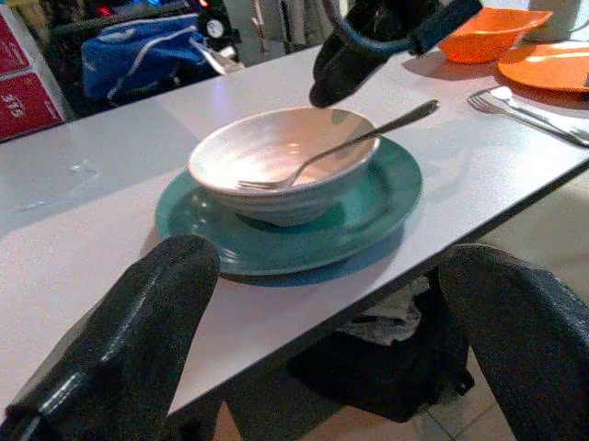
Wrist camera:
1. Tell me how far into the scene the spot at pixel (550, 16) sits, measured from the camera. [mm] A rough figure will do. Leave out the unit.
608
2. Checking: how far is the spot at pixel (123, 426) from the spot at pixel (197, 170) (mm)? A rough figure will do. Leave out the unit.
238
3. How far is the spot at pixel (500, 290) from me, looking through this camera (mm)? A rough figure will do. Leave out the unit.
78
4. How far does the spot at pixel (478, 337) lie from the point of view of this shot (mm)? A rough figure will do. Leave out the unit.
89
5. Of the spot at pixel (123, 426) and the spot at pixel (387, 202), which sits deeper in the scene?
spot at pixel (387, 202)
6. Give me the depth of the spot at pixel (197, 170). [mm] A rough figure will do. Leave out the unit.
283
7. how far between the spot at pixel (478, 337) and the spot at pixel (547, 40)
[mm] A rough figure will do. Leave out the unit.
733
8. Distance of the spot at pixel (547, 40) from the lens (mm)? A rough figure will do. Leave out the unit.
627
